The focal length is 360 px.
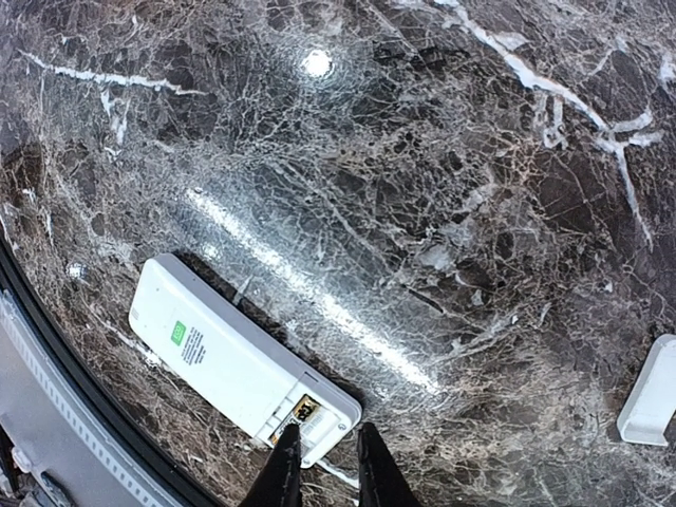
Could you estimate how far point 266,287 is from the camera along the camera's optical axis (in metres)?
0.174

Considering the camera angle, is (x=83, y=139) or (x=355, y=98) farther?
(x=83, y=139)

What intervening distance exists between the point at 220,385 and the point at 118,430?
17.5 cm

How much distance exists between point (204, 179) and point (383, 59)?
10.4 centimetres

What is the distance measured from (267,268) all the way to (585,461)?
0.642ft

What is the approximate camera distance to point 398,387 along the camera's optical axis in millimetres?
161

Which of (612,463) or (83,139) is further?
(83,139)

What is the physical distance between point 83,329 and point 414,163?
0.271 meters

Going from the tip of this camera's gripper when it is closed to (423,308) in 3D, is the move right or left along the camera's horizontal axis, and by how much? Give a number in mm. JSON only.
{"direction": "right", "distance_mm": 40}

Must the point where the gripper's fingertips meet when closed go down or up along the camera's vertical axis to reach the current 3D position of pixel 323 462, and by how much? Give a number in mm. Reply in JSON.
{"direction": "down", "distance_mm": 68}

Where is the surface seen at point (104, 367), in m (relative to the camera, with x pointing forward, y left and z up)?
(0.242, 0.179, -0.090)

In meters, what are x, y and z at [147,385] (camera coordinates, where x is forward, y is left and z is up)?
(0.225, 0.129, -0.093)

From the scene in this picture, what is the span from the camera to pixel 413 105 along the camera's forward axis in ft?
0.443

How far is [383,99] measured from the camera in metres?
0.138

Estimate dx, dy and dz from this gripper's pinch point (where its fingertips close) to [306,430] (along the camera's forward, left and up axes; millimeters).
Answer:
(73, 11, -36)

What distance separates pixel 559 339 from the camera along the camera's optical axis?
0.132 meters

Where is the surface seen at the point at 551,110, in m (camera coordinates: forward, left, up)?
(0.116, -0.088, 0.057)

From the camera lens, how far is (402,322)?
154 millimetres

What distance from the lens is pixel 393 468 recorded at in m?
0.069

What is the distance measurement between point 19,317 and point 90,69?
0.274 m

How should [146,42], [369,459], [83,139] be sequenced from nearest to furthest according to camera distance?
[369,459] → [146,42] → [83,139]

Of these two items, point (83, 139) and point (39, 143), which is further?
point (39, 143)

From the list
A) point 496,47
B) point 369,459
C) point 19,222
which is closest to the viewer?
point 369,459

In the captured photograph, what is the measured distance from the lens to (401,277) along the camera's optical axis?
15.1 centimetres

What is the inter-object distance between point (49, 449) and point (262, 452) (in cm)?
41.5

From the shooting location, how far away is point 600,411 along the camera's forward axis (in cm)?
12.9

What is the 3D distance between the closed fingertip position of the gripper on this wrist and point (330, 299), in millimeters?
77
